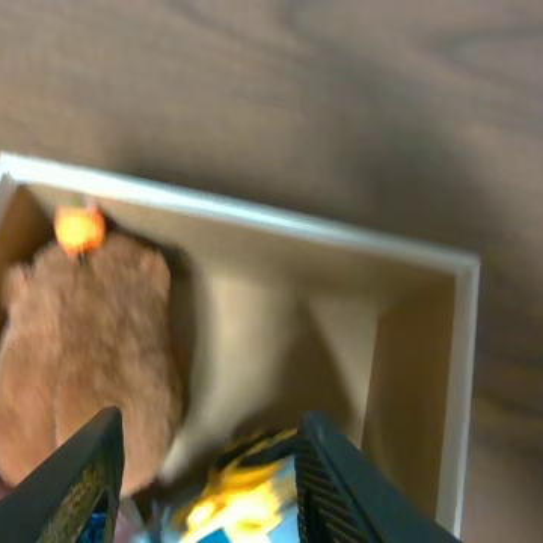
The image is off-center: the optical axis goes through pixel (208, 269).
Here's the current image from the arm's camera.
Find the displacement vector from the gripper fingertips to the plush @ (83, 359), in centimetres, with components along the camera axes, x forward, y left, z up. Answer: 7.8, 4.4, 0.3
